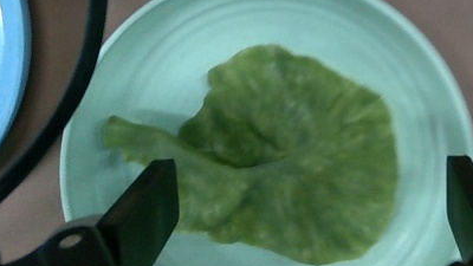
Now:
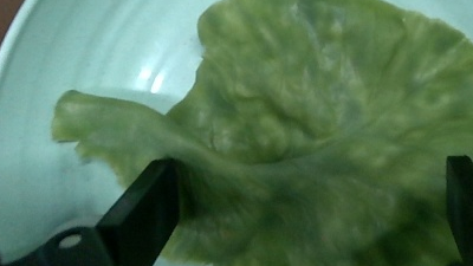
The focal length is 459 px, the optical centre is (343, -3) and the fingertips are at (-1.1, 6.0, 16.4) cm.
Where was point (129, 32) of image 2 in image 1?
[159, 70]
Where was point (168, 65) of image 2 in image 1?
[185, 93]
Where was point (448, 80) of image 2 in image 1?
[365, 125]
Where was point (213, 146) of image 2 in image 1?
[212, 149]
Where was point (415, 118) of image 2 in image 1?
[342, 146]
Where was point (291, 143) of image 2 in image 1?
[264, 151]
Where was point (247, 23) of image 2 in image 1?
[241, 77]
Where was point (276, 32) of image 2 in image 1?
[259, 82]
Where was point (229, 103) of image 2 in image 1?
[225, 123]
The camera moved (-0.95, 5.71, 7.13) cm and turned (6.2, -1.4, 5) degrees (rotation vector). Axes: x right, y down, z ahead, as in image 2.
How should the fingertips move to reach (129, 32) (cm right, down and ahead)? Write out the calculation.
Same point in image 1: (159, 70)
Lens distortion: small
Without the rotation = (159, 70) rotated by (-6.2, 1.4, -5) degrees = (177, 137)
Shift in y = 137 - 32 = 105 px
Pixels from centre = 137 - (-3) = 140 px
Depth = (focal length * move down - pixels from centre * move ahead) / shift = (459 * 5.71 - 140 * 7.13) / 105 = (2620.89 - 998.2) / 105 = 1622.69 / 105 = 15.5 cm
Right of the camera = (x - centre x) * depth / focal length = (129 - 343) * 15.5 / 459 = -7.2 cm
Down from the camera = (y - centre y) * depth / focal length = (32 - (-3)) * 15.5 / 459 = 1.2 cm
From the fingertips = (right, down, depth) - fingertips = (-7.2, 1.2, 15.5) - (-1.1, 6.0, 16.4) = (-6.1, -4.8, -0.9) cm
If I closed now, would that point be between the fingertips? no
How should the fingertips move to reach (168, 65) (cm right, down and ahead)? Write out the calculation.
Same point in image 1: (185, 93)
Lens distortion: small
Without the rotation = (185, 93) rotated by (-6.2, 1.4, -5) degrees = (204, 159)
Shift in y = 159 - 65 = 94 px
Pixels from centre = 159 - (-3) = 162 px
Depth = (focal length * move down - pixels from centre * move ahead) / shift = (459 * 5.71 - 162 * 7.13) / 94 = (2620.89 - 1155.06) / 94 = 1465.83 / 94 = 15.6 cm
Right of the camera = (x - centre x) * depth / focal length = (168 - 343) * 15.6 / 459 = -5.9 cm
Down from the camera = (y - centre y) * depth / focal length = (65 - (-3)) * 15.6 / 459 = 2.3 cm
From the fingertips = (right, down, depth) - fingertips = (-5.9, 2.3, 15.6) - (-1.1, 6.0, 16.4) = (-4.8, -3.7, -0.8) cm
If I closed now, would that point be between the fingertips? no
